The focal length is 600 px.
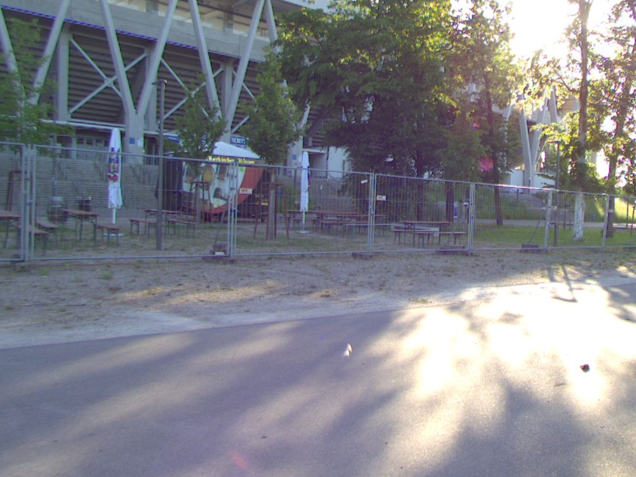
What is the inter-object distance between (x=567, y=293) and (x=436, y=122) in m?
25.4

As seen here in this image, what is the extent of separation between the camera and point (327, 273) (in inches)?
444

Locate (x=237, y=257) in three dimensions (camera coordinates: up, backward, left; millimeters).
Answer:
(-398, -13412, 1694)

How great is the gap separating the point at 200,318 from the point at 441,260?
7773 millimetres

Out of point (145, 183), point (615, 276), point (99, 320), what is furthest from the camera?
point (145, 183)

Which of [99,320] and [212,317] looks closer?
[99,320]

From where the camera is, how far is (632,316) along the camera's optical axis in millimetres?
7799

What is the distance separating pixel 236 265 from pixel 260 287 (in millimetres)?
2424

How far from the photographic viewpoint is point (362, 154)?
1191 inches

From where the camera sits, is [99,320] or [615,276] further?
[615,276]

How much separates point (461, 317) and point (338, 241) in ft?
39.1

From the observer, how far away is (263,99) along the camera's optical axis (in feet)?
60.2

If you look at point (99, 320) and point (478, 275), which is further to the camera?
point (478, 275)

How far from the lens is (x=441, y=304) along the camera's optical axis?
329 inches

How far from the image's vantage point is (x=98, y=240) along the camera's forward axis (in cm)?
1619

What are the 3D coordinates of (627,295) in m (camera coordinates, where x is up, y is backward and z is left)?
(-0.96, -9.79, -5.34)

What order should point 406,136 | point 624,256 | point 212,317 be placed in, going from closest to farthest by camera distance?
1. point 212,317
2. point 624,256
3. point 406,136

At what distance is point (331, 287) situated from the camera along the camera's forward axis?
9.61 m

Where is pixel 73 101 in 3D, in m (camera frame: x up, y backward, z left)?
(14.23, -67.95, 25.79)

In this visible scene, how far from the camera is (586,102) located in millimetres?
25376

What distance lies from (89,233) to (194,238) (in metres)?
2.94

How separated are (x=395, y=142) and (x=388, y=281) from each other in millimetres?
19842

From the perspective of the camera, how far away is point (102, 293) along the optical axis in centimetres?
846
